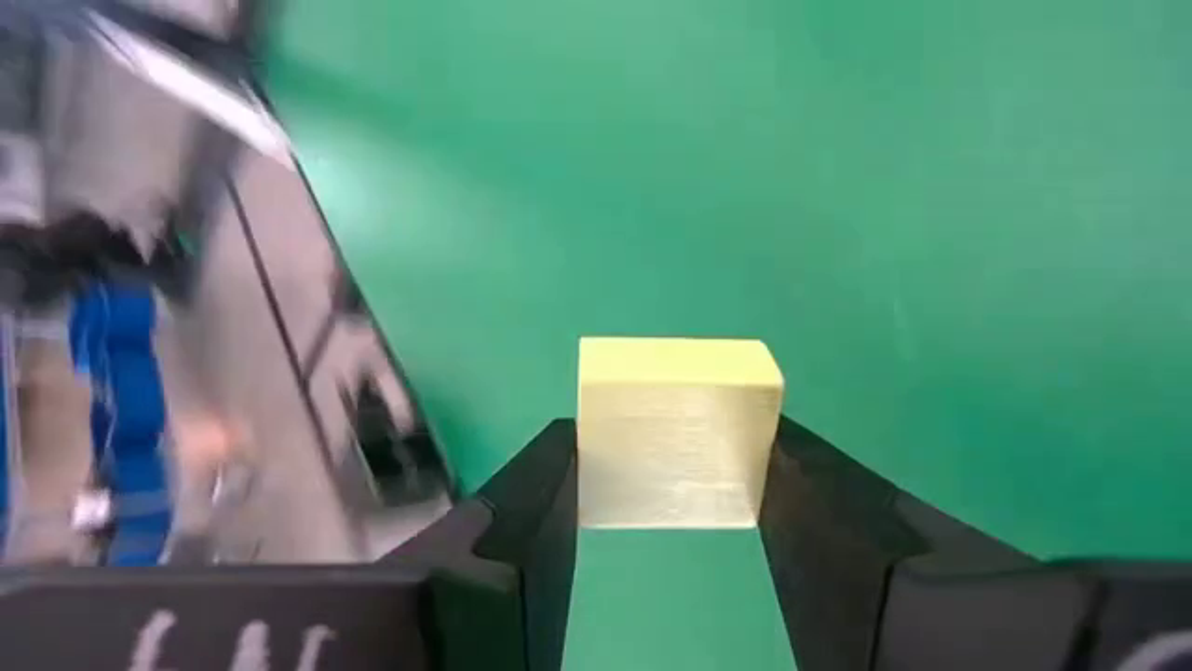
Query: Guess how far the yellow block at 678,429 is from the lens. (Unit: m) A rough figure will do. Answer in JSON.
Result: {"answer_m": 0.09}
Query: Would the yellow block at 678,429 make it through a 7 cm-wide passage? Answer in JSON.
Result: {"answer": true}
